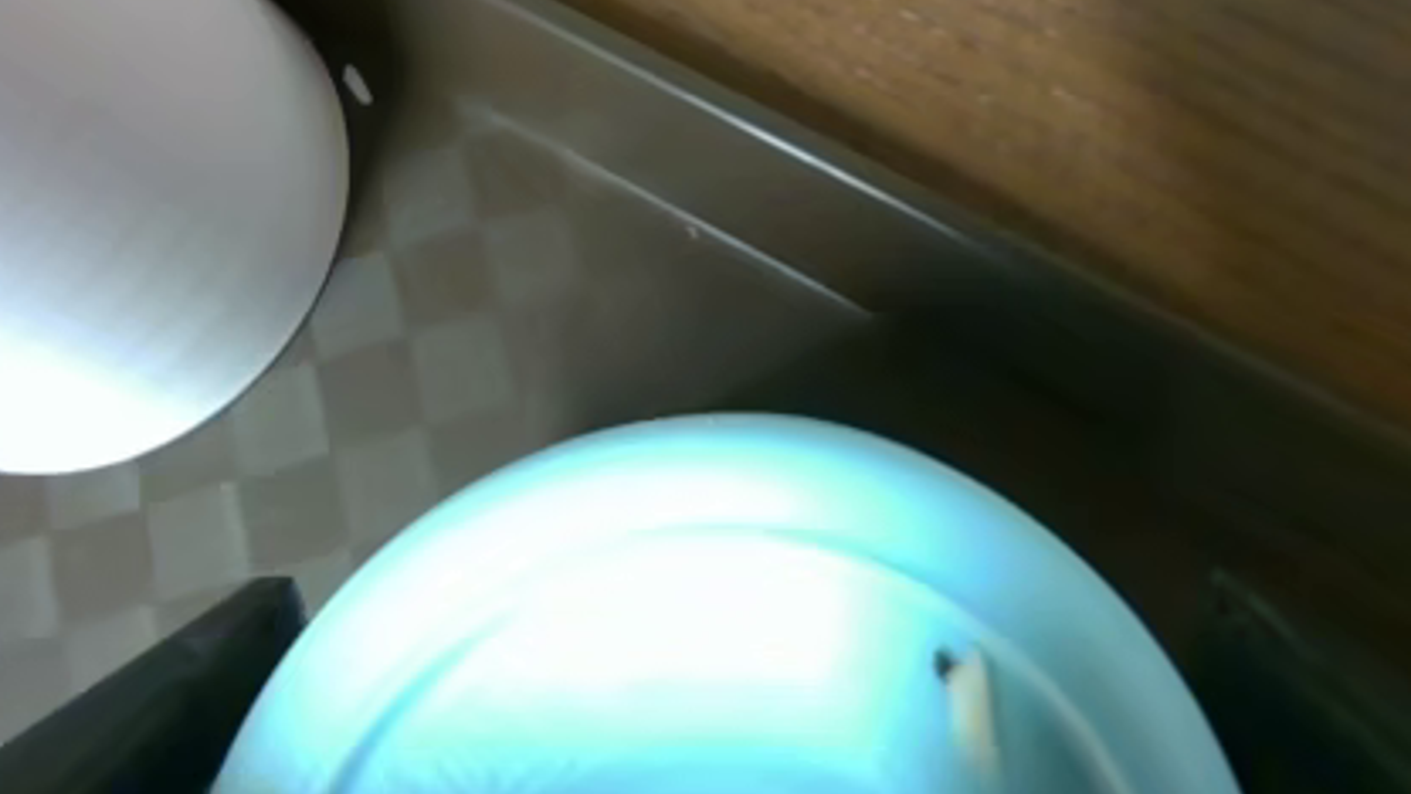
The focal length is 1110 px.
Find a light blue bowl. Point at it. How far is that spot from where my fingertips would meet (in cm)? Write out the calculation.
Where the fingertips would meet: at (751, 671), depth ~ 9.5 cm
Light blue bowl: at (608, 690), depth ~ 6.9 cm
Forward = object depth - fingertip depth = 6.9 - 9.5 = -2.6 cm
Right of the fingertips ~ -0.9 cm
Down from the fingertips ~ -0.8 cm
Straight-line distance = sqrt(forward**2 + right**2 + down**2) = sqrt((-2.6)**2 + (-0.9)**2 + (-0.8)**2) = 2.9 cm
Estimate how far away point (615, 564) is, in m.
0.07
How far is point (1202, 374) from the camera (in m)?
0.14
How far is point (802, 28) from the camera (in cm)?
15.9
